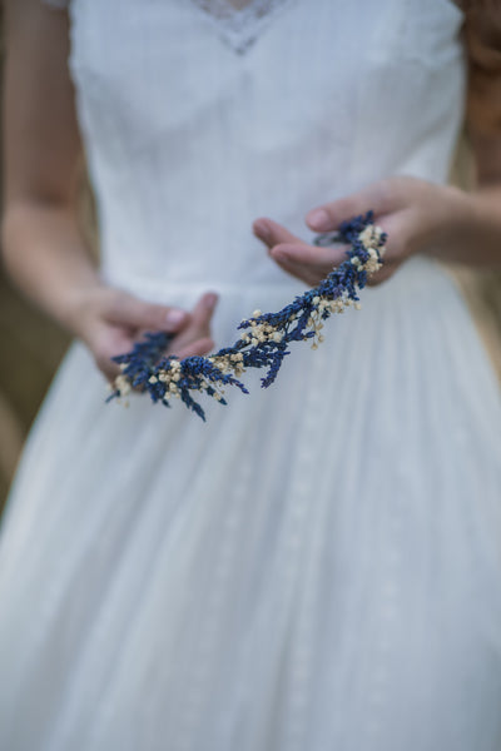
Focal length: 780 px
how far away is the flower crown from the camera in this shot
56 centimetres.
